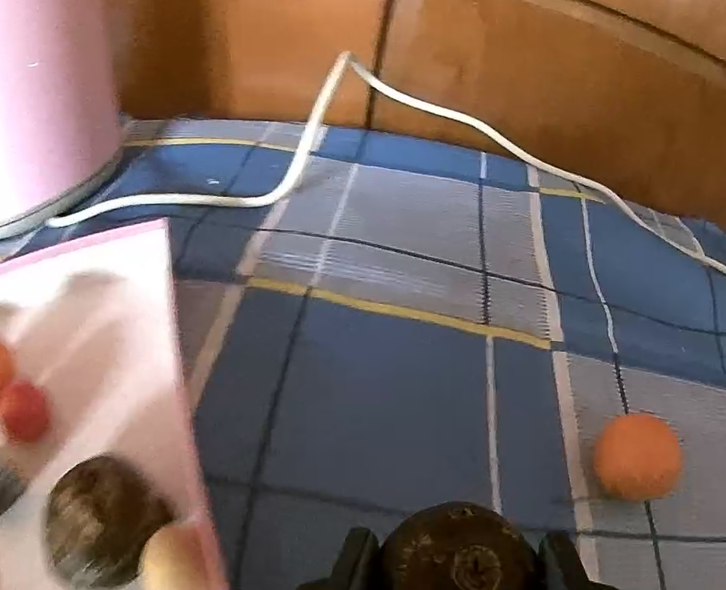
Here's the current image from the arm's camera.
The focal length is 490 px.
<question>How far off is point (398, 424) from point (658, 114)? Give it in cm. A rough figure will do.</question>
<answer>38</answer>
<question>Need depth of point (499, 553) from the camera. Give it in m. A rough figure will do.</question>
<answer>0.09</answer>
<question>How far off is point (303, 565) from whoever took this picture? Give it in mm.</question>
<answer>154</answer>
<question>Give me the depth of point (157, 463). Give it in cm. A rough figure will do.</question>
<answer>17</answer>
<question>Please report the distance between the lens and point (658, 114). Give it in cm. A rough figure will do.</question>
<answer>38</answer>
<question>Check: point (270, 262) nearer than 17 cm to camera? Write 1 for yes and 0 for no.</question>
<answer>0</answer>
